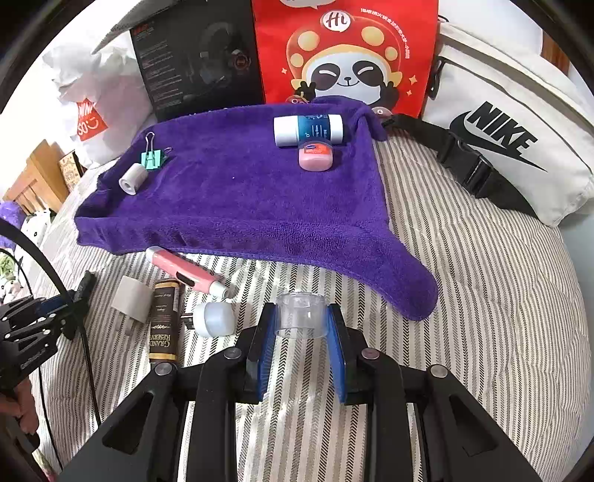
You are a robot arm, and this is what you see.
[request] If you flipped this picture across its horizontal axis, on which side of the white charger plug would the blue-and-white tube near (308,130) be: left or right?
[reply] Right
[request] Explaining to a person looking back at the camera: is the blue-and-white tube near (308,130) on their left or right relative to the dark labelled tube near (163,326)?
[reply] Left
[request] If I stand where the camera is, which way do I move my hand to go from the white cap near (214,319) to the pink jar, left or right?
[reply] Right
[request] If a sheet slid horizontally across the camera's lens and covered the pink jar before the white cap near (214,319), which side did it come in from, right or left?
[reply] Right
